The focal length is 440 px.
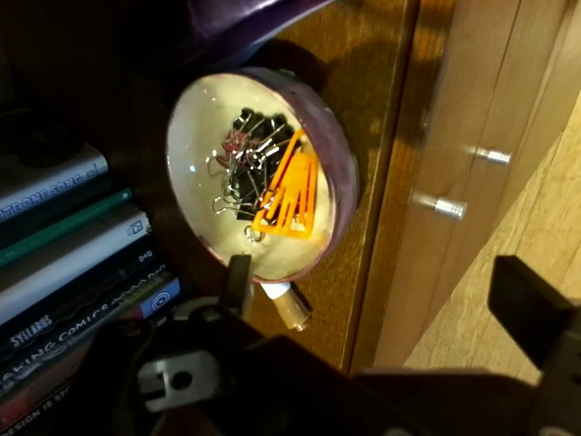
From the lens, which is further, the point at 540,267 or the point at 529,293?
the point at 540,267

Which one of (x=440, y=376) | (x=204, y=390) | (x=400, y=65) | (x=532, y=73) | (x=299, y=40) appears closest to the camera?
(x=440, y=376)

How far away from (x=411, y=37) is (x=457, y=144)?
0.093 metres

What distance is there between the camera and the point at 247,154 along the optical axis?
0.243 m

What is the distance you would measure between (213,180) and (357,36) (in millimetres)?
114

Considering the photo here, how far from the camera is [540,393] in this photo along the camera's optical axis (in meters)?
0.078

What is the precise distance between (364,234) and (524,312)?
114 mm

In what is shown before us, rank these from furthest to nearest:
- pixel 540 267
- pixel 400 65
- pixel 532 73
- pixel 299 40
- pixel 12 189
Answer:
pixel 540 267, pixel 532 73, pixel 12 189, pixel 299 40, pixel 400 65

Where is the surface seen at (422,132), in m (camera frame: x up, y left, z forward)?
(0.041, -0.063, 0.214)

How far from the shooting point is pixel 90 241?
0.341m

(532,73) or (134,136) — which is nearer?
(134,136)

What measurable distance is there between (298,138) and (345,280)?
0.309 feet

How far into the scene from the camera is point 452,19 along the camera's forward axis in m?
0.188

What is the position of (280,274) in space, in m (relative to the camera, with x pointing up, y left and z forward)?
(-0.030, 0.005, 0.235)

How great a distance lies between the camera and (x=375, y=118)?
21.6 cm

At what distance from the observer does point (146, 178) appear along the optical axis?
35.6 centimetres

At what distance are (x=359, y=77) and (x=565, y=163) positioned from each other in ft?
3.777

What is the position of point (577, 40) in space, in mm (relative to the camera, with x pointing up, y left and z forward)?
(243, -393, 612)

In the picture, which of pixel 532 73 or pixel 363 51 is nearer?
pixel 363 51

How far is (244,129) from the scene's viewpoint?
24.1cm

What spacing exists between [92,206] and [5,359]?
0.124 metres

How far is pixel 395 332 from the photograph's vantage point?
1.020ft

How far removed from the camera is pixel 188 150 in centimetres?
25.0
